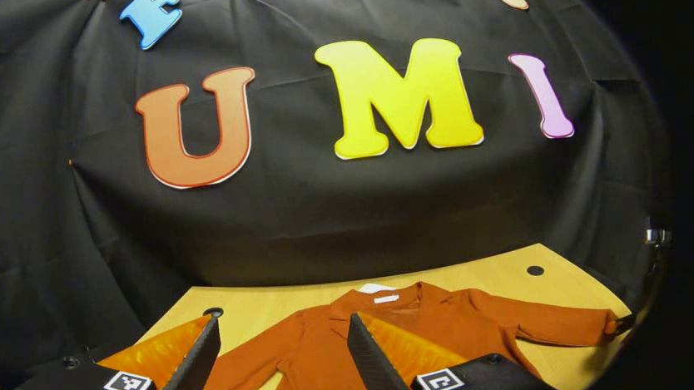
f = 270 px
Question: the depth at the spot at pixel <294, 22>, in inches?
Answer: The camera is 18.8 inches from the spot at pixel <294, 22>.

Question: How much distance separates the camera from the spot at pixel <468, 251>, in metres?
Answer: It's roughly 0.621 metres from the lens.

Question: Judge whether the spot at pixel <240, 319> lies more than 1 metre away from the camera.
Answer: No.

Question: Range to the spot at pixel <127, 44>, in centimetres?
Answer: Estimated at 43.6 centimetres.

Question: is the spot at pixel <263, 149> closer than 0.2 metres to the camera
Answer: No.

